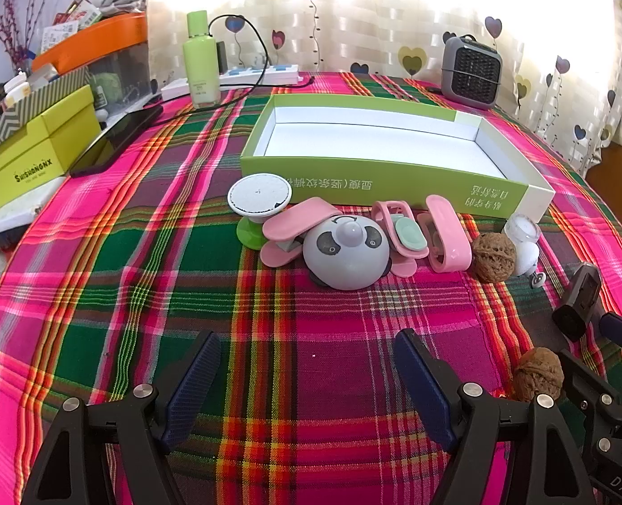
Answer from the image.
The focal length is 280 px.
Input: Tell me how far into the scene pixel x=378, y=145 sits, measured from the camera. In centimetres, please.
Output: 24 cm.
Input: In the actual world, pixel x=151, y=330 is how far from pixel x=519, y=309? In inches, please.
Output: About 8 in.
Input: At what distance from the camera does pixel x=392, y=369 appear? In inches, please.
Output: The depth is 4 in.
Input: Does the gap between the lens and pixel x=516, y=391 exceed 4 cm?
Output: yes
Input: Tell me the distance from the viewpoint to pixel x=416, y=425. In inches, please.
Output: Around 4 in.
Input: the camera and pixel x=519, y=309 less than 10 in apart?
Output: yes
